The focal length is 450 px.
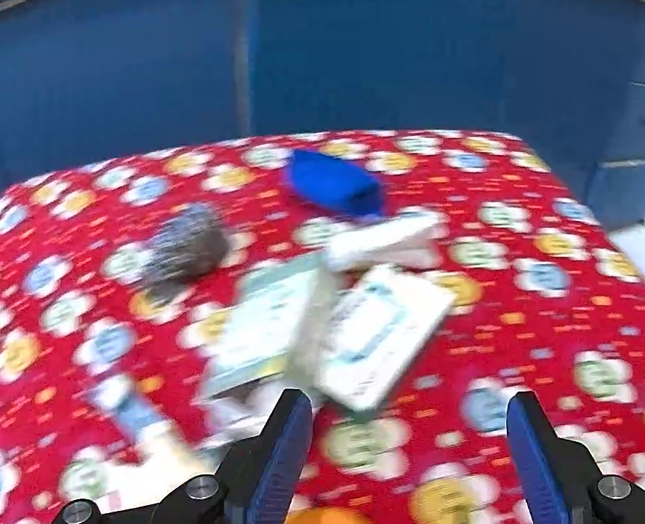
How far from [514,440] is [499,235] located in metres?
0.249

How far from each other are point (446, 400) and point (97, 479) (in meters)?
0.191

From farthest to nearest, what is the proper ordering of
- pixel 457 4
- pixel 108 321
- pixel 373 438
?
pixel 457 4 > pixel 108 321 > pixel 373 438

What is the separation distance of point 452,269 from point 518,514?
16.7 cm

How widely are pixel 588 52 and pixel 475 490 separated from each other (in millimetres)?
885

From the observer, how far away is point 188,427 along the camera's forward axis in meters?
0.215

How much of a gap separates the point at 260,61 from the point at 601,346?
548mm

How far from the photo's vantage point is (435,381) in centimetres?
23.0

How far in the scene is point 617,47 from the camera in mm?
725

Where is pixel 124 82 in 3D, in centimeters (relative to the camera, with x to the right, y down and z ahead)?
(-27.9, -24.0, 53.7)

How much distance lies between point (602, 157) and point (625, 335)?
92.1 centimetres

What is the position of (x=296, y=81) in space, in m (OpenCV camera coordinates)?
(-0.046, -0.261, 0.622)

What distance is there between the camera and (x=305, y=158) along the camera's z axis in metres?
0.344

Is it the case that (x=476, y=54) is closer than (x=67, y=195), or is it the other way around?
(x=67, y=195)

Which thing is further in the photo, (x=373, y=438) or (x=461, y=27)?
(x=461, y=27)

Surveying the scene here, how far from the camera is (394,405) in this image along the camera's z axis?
0.726 feet

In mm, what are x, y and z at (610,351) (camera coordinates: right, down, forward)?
(179, 56, 236)

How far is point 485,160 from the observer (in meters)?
0.410

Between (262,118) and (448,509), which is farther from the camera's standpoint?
(262,118)

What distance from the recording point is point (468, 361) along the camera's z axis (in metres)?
0.238

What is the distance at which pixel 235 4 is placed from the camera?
519 mm

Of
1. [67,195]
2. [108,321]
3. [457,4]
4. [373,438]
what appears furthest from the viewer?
[457,4]

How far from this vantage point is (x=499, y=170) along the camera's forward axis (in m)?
0.395
